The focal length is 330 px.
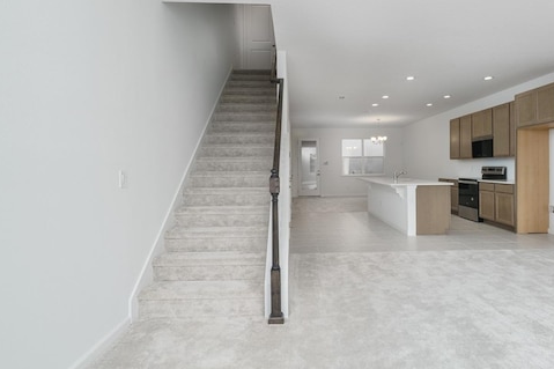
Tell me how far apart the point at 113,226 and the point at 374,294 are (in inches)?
85.8

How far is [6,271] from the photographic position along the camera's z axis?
1.51 m

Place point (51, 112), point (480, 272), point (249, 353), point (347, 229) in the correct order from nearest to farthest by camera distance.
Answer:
1. point (51, 112)
2. point (249, 353)
3. point (480, 272)
4. point (347, 229)

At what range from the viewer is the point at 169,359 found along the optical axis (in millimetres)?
2087

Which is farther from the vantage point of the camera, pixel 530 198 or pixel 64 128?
pixel 530 198

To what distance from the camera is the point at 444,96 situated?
21.5 ft

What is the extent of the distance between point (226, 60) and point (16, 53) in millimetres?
4720

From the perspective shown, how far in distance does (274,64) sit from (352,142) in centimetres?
755

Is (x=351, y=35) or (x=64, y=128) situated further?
(x=351, y=35)

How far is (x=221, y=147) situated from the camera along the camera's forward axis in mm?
4315

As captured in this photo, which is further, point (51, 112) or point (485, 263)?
point (485, 263)

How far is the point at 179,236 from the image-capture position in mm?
3160

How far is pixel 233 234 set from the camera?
318cm

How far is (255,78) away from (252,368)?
17.2ft

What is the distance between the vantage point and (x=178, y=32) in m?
3.46

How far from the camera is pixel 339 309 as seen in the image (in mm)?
2655

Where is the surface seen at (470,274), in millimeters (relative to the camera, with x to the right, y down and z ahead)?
(2052, 952, 3317)

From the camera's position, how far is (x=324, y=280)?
3.33 m

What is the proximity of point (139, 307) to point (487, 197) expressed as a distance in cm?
628

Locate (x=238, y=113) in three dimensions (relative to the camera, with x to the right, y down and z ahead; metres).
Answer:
(-0.55, -1.07, 4.97)

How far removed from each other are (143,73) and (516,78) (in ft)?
18.6

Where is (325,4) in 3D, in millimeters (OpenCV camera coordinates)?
(459, -1675, 2932)

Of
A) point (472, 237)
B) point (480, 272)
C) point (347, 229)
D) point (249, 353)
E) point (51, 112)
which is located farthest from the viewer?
point (347, 229)
